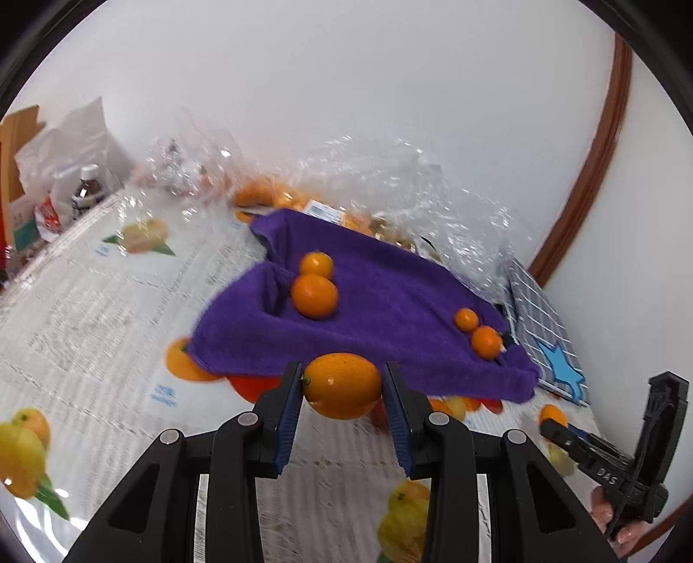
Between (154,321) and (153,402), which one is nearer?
(153,402)

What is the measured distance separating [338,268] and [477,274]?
257mm

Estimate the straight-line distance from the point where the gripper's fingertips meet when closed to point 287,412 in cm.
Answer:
4.9

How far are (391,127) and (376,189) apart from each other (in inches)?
5.32

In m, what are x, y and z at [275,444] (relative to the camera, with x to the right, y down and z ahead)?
(-0.021, 0.044, 0.071)

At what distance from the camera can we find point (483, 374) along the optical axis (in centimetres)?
22.6

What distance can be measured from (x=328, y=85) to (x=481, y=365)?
486mm

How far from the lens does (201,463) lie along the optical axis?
63mm

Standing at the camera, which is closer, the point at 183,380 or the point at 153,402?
the point at 153,402

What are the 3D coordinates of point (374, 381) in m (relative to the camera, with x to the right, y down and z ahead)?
(0.014, 0.036, 0.113)

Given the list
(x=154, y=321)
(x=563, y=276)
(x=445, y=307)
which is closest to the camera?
(x=154, y=321)

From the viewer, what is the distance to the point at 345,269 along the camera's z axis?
0.328m

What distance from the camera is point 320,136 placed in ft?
1.363

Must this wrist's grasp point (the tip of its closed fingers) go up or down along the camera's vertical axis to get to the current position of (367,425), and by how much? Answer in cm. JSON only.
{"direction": "down", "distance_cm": 5.4}

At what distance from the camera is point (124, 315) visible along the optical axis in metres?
0.148

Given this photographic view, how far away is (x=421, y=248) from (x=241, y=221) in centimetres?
28.1

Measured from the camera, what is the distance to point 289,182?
1.286 feet

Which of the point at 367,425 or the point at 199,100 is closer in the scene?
the point at 367,425

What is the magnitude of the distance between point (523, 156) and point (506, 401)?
1.846ft

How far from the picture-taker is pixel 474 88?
365 mm

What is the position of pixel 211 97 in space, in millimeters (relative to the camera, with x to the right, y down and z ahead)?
(-237, -366, 331)

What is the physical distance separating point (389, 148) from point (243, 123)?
26.3cm

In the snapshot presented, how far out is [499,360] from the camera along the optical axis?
0.977 ft

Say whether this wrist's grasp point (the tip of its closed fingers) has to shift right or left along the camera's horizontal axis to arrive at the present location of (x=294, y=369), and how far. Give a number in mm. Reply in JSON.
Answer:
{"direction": "left", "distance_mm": 20}

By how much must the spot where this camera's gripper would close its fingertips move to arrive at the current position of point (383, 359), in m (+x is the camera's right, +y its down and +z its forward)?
(0.029, 0.008, 0.058)

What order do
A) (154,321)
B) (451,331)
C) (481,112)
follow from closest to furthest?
(154,321)
(451,331)
(481,112)

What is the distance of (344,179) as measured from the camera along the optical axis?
41.7 centimetres
